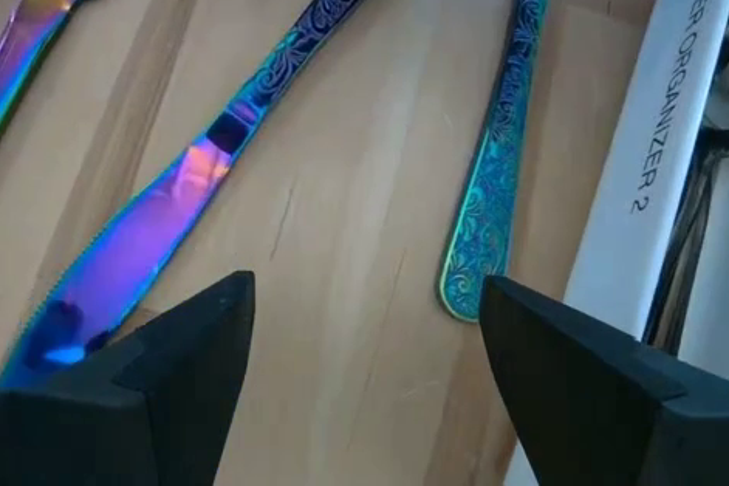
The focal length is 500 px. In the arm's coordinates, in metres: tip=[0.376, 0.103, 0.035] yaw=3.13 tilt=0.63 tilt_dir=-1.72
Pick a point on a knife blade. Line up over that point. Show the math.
Knife blade: at (133, 253)
Spot straight below the gripper: (351, 310)
Offset right in the image ≈ -0.058 m
Offset up in the image ≈ 0.014 m
Image right, in the arm's axes = (cos(yaw), sin(yaw)) = (cos(3.13), sin(3.13)) = (-1.000, 0.012)
Image up, in the arm's axes = (-sin(yaw), cos(yaw)) = (-0.012, -1.000)
Move = offset right * image right + offset up * image up = -0.058 * (-1.000, 0.012) + 0.014 * (-0.012, -1.000) = (0.058, -0.015) m
Target = tip + move = (0.376, 0.103) + (0.058, -0.015) = (0.434, 0.088) m
Length of the move = sqrt(0.058^2 + (-0.015)^2) = 0.060 m
Lined up already (within 0.02 m)? 0.060 >= 0.02, so no
